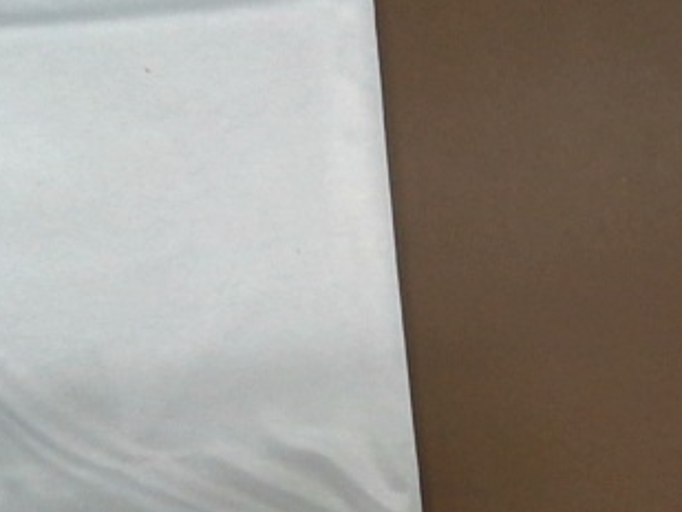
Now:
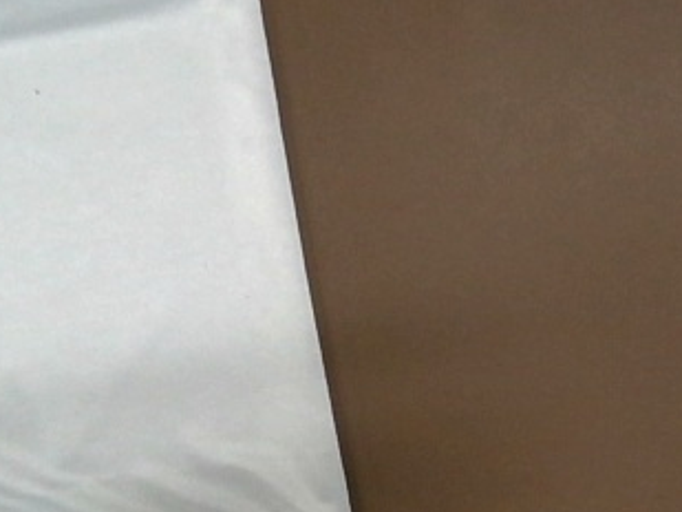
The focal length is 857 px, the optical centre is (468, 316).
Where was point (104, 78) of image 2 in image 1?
[216, 62]
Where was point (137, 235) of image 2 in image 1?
[234, 216]
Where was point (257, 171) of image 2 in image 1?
[357, 162]
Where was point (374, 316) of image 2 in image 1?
[458, 312]
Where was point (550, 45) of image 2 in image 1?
[647, 64]
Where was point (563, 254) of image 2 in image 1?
[645, 265]
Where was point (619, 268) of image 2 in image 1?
out of view
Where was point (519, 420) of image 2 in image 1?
[591, 422]
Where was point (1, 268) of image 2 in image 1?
[95, 239]
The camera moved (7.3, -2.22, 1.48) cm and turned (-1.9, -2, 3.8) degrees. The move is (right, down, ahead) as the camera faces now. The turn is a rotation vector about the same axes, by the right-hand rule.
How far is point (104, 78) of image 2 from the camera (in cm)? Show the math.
Match in image 1: (216, 62)
Lens distortion: small
With the camera's turn undone = (216, 62) rotated by (1.9, 2, -3.8) degrees = (229, 50)
Disparity in x = 229 - 104 = 125 px
Pixels from centre = 229 - 468 = -239 px
Depth = (focal length * move right - pixels from centre * move ahead) / disparity = (857 * 7.3 - (-239) * 1.48) / 125 = (6256.1 - (-353.72)) / 125 = 6609.82 / 125 = 52.9 cm
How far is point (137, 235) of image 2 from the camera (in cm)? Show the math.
Match in image 1: (234, 216)
Lens distortion: small
With the camera's turn undone = (234, 216) rotated by (1.9, 2, -3.8) degrees = (258, 203)
Disparity in x = 258 - 137 = 121 px
Pixels from centre = 258 - 468 = -210 px
Depth = (focal length * move right - pixels from centre * move ahead) / disparity = (857 * 7.3 - (-210) * 1.48) / 121 = (6256.1 - (-310.8)) / 121 = 6566.9 / 121 = 54.3 cm
